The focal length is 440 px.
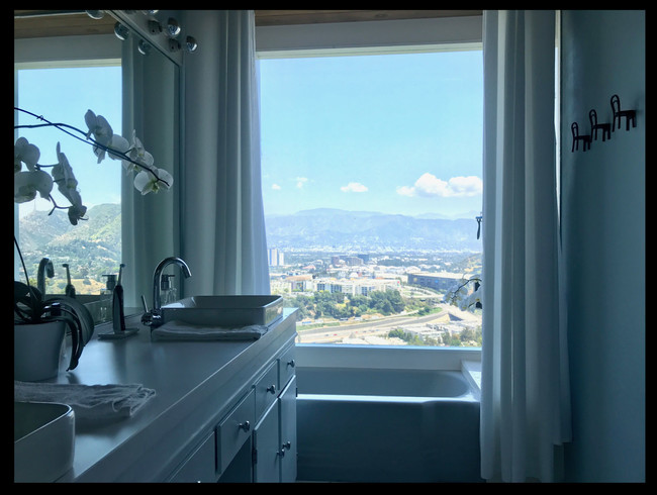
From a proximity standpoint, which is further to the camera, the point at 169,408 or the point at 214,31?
the point at 214,31

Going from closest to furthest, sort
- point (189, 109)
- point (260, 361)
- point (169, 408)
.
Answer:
point (169, 408), point (260, 361), point (189, 109)

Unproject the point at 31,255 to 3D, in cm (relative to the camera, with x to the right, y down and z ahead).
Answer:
(-85, 2, 126)

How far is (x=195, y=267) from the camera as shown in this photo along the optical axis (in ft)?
7.32

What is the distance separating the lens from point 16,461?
0.49 meters

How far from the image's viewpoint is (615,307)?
1611 mm

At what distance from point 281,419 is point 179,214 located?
1.17 metres

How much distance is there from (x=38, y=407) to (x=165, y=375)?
1.31 ft

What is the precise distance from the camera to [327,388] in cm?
253

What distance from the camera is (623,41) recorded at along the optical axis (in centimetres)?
155

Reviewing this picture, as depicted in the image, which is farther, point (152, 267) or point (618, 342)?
point (152, 267)

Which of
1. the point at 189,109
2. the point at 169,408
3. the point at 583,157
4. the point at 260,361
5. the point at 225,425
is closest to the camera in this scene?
the point at 169,408

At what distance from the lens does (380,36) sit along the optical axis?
8.14 ft

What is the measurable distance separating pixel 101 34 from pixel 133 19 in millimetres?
248

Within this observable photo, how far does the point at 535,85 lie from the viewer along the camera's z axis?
6.31 ft

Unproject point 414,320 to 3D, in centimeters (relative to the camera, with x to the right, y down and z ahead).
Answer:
(51, 43, 257)

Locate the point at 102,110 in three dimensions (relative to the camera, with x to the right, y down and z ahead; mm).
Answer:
(-834, -506, 1619)

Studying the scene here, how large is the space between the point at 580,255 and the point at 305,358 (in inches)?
59.8

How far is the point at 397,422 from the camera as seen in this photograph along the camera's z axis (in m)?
2.04

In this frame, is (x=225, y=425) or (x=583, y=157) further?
(x=583, y=157)

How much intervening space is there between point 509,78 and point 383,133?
799 mm

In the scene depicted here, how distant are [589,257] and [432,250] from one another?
0.88 metres

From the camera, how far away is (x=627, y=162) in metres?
1.53
